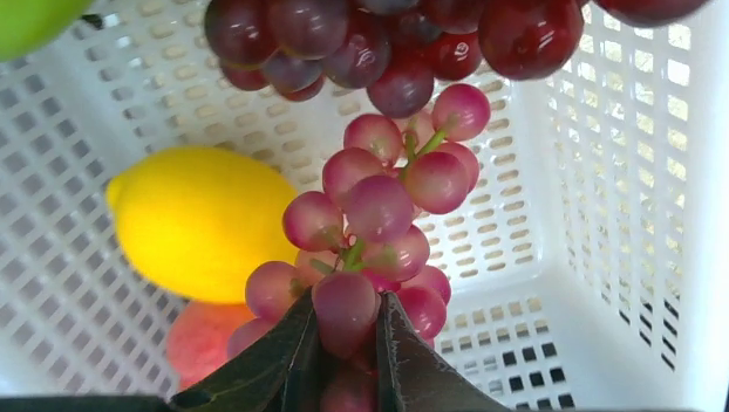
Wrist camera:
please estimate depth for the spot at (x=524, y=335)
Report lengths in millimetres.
274 millimetres

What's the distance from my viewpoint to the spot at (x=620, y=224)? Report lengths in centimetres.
19.0 centimetres

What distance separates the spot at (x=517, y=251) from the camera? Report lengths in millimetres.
276 millimetres

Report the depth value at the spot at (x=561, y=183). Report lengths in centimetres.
23.0 centimetres

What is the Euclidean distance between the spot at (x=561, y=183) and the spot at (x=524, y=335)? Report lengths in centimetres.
9.3 centimetres

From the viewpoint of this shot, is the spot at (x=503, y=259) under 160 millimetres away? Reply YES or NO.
NO

